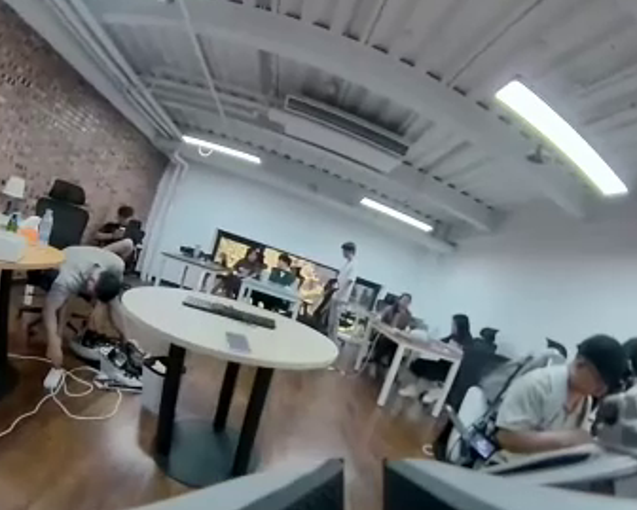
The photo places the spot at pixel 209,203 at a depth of 5.24 m.
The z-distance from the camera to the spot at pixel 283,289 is 3.64 m.
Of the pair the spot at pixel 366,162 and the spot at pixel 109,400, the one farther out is the spot at pixel 366,162.
